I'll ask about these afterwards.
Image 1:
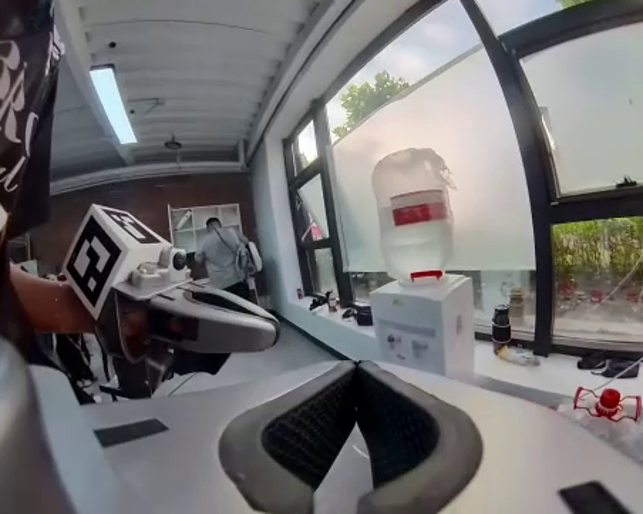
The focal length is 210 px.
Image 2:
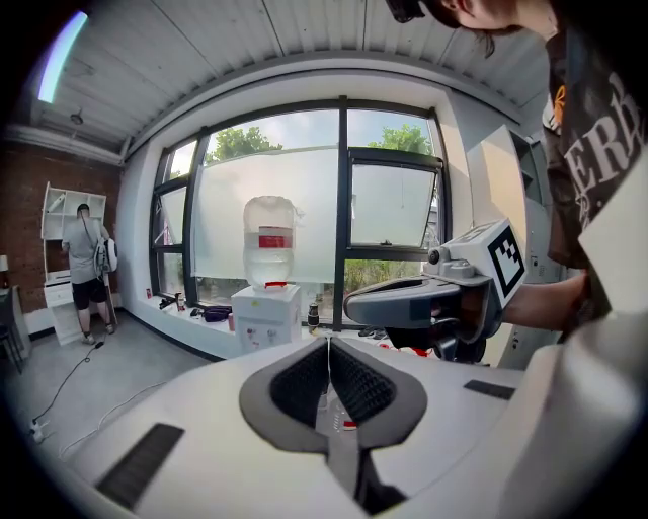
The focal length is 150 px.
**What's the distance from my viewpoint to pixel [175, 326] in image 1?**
approximately 15.3 cm

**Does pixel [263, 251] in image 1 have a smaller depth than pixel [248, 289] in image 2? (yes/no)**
no

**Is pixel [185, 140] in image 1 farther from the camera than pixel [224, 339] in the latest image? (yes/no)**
yes

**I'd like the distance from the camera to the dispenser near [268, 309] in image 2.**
approximately 66.6 cm

